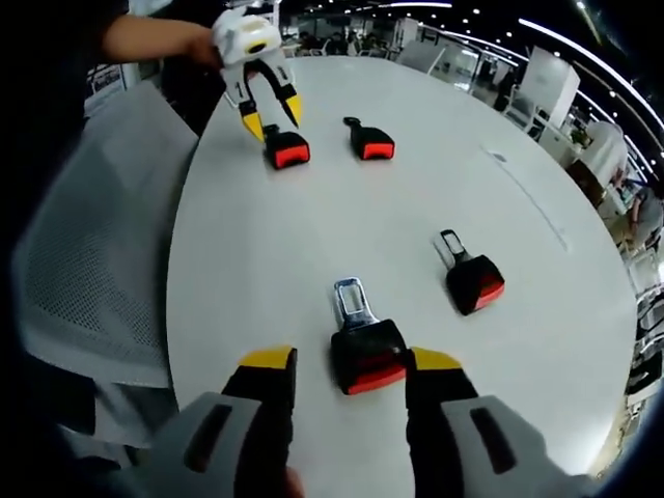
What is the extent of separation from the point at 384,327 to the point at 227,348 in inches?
4.86

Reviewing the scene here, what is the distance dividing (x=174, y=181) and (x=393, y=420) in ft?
1.337

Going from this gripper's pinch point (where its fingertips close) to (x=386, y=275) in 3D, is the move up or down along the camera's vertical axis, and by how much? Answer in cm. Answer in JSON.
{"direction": "up", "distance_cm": 4.3}

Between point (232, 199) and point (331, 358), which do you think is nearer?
point (331, 358)

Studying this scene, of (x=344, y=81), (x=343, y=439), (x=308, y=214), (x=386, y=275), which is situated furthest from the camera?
(x=344, y=81)

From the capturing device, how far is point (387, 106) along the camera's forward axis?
438mm

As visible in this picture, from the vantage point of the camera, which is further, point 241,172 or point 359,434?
point 241,172

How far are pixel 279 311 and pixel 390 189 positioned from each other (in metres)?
0.191

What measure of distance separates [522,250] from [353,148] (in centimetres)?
28.8

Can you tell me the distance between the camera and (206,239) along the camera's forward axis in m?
0.204

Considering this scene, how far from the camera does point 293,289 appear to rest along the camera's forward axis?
0.595ft

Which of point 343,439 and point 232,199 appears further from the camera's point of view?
point 232,199

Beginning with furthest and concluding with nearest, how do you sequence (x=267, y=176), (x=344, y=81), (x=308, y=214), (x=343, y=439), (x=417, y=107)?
1. (x=344, y=81)
2. (x=417, y=107)
3. (x=267, y=176)
4. (x=308, y=214)
5. (x=343, y=439)

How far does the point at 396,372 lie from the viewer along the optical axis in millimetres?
124

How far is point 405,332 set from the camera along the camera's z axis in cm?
16.7

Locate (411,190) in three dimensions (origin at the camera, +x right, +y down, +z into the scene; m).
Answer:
(0.091, -0.082, 0.261)

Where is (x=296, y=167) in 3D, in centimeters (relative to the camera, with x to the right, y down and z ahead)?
(-5.7, -11.5, 27.1)

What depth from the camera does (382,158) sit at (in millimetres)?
288

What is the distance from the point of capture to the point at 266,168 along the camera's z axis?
269 millimetres

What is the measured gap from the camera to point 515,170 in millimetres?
350

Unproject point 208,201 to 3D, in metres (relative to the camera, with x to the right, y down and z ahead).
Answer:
(-0.164, -0.066, 0.233)

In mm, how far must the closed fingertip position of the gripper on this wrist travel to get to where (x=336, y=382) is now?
38

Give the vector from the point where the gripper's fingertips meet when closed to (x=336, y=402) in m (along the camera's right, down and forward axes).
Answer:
(-0.006, 0.046, 0.010)

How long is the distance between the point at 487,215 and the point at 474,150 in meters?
0.211

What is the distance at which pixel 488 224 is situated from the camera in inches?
9.52

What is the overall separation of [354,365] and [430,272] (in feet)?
0.388

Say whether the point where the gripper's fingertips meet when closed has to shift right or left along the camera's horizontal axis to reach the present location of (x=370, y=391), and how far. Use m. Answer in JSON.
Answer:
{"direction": "right", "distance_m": 0.019}
